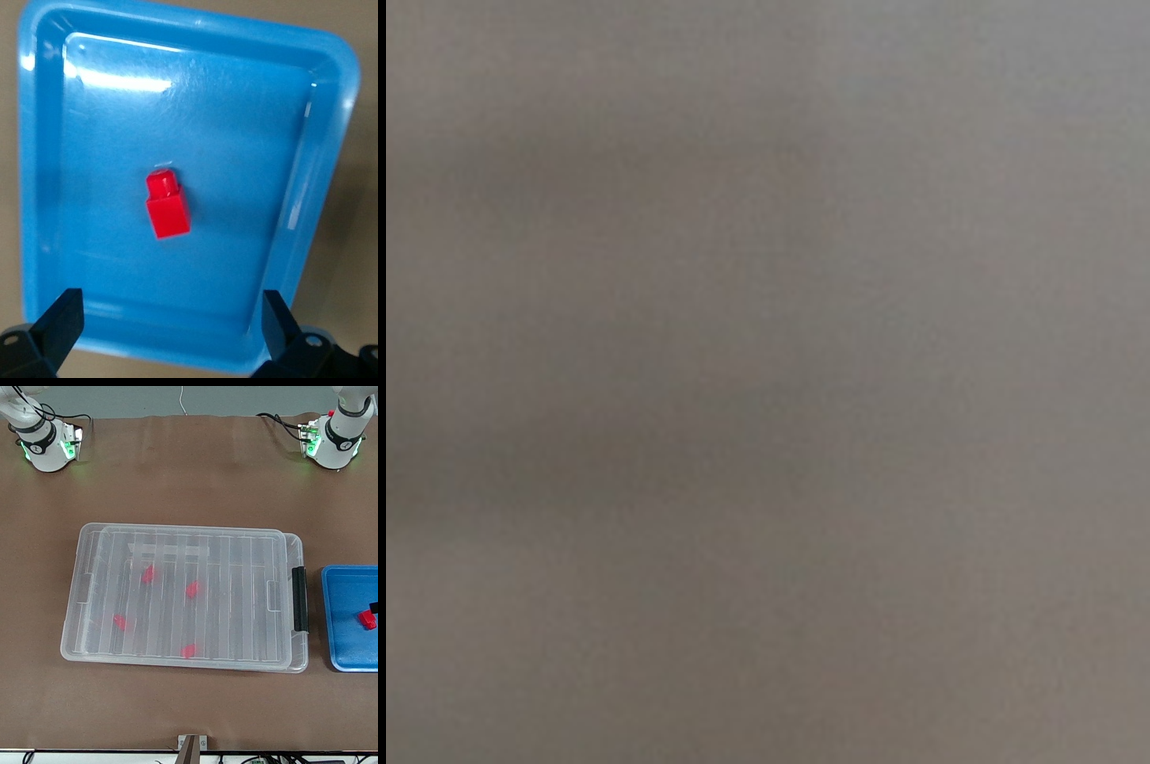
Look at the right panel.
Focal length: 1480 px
### What's the spatial distance between the spot at (857, 704) and the spot at (739, 399) in millimeters?
122 mm.

### 330 mm — is the spot at (927, 685) closer than that to the camera? Reply YES or NO.
NO.

### From the camera, how far is the spot at (739, 399) in millimeters?
526 mm.

### How far are the spot at (1121, 371) and the spot at (1002, 131) from each other in millimeters?
95 mm.

